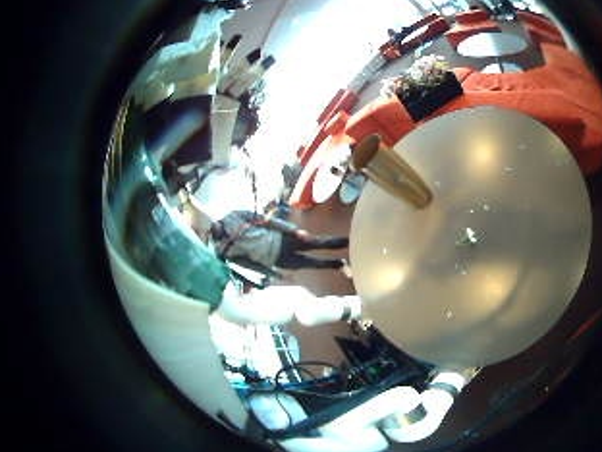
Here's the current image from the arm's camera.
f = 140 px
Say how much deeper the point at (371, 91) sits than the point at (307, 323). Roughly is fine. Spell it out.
Seventy-nine inches.

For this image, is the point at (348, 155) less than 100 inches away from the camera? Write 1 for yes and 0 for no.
1

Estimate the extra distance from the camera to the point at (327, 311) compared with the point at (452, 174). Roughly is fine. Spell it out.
Nine inches.

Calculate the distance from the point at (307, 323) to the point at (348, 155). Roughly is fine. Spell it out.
Sixty-six inches.

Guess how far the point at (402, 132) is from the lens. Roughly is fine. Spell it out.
Forty-one inches.

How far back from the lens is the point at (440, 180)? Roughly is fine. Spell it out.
Eleven inches.

